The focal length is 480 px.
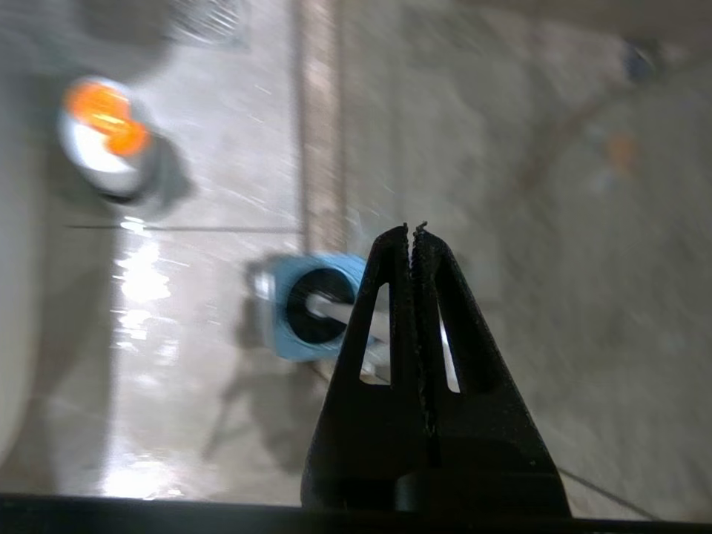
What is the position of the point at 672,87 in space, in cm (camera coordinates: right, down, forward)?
(56.0, -31.7, 82.8)

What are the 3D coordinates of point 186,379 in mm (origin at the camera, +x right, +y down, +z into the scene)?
(-210, 139, 594)

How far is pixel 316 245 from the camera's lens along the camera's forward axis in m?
0.606

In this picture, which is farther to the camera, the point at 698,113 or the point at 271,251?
the point at 698,113

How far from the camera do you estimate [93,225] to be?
0.568 m

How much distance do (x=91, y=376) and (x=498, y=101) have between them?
2.197 ft

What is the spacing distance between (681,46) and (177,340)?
96.6 centimetres

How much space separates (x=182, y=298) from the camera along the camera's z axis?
0.596m

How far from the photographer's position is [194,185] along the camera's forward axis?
604 mm

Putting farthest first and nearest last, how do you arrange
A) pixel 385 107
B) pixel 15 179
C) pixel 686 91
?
pixel 686 91 → pixel 385 107 → pixel 15 179

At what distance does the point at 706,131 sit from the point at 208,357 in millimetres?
928

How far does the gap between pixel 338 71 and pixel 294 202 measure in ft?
0.589

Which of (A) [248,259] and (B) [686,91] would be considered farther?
(B) [686,91]

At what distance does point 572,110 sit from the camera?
76.0cm

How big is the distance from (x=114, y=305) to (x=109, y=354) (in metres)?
0.059

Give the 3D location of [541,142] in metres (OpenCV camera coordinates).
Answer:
(0.290, -0.195, 0.741)

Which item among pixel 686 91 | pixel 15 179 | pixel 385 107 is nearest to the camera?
pixel 15 179

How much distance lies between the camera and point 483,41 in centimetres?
71.6

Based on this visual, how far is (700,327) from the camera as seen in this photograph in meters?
0.828

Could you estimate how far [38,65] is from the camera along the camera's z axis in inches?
21.87

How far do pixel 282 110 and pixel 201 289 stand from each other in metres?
0.260

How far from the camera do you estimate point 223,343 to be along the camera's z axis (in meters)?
0.609

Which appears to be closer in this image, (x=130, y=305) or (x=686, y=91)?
(x=130, y=305)
